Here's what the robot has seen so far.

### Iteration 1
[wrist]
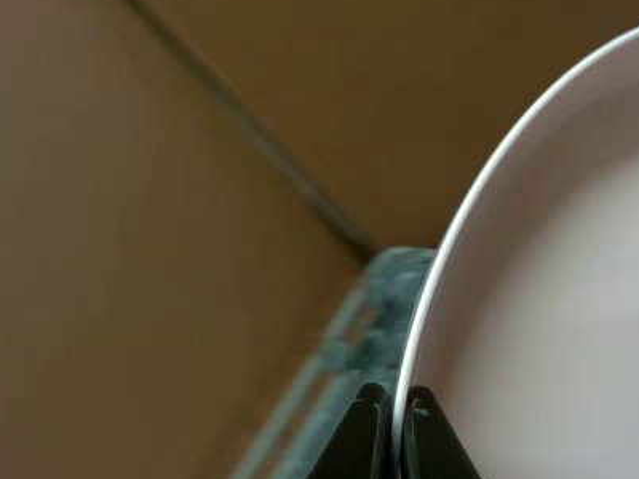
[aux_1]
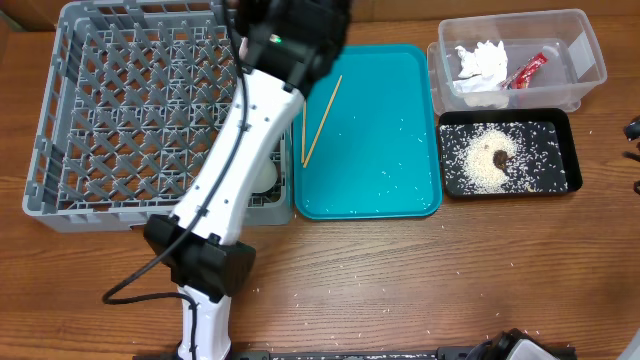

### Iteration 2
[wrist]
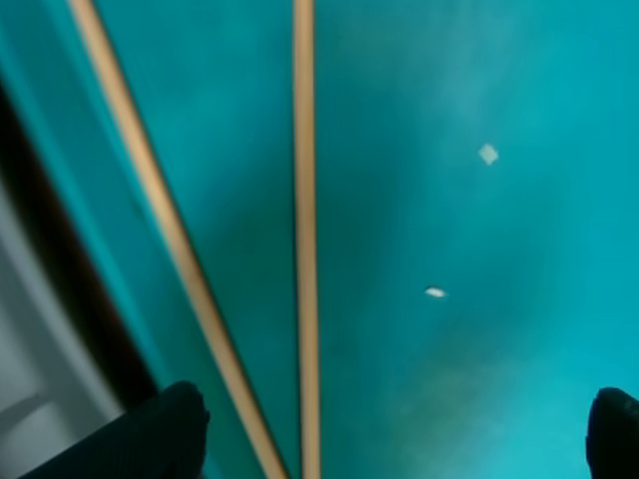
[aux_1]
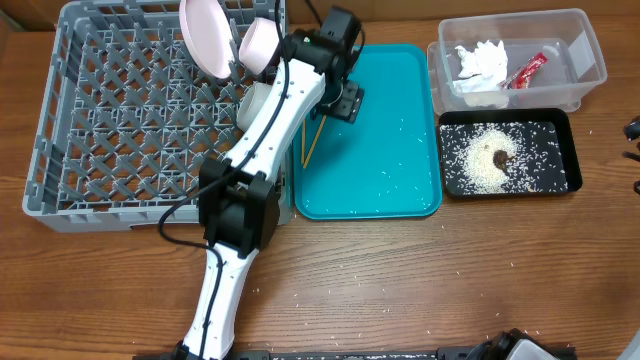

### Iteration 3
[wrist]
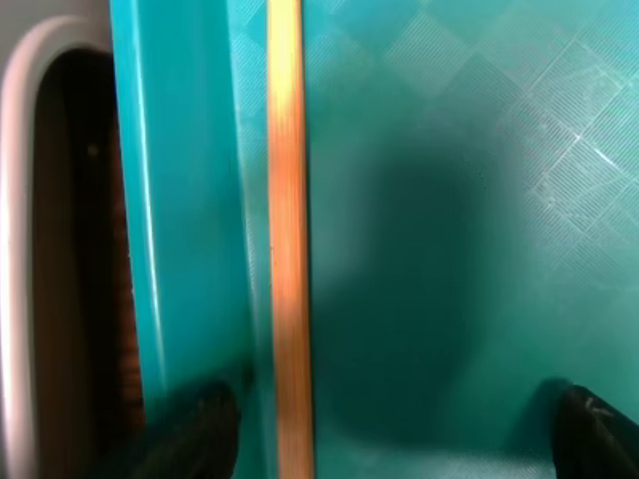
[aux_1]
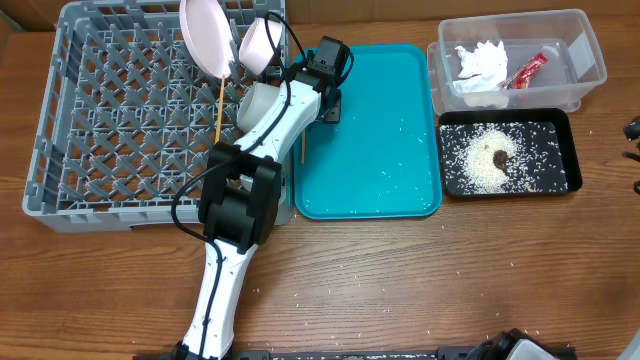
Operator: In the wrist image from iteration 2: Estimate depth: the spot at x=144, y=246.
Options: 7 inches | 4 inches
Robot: 7 inches
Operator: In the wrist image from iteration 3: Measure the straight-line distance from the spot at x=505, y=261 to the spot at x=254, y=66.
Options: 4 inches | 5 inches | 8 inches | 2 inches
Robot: 2 inches
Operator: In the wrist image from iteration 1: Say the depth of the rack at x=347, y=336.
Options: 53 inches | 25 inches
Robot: 25 inches
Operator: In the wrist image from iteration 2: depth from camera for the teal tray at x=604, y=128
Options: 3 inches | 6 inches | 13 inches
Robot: 6 inches
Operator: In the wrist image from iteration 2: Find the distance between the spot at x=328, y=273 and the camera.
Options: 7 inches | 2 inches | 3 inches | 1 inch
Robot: 7 inches
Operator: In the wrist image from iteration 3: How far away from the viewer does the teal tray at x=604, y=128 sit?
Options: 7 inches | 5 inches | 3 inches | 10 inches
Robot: 3 inches
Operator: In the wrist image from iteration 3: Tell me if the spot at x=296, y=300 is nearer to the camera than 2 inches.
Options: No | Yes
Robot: No
